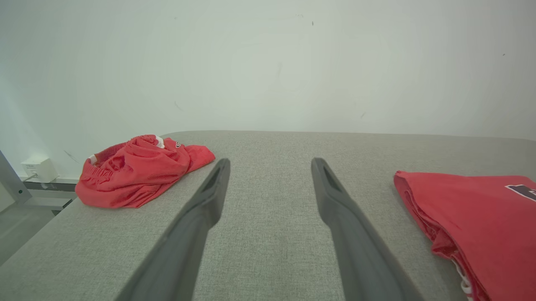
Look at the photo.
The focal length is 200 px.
Q1. To grasp the red garment seen at (136, 169), what opening width is needed, in inches? No need to be exact. Reply in plain English.
A1. Looks like 3 inches.

Q2. How far from the camera would you say the red garment seen at (136, 169) is, in inches? No need to be exact. Reply in plain English.
A2. About 10 inches from the camera.

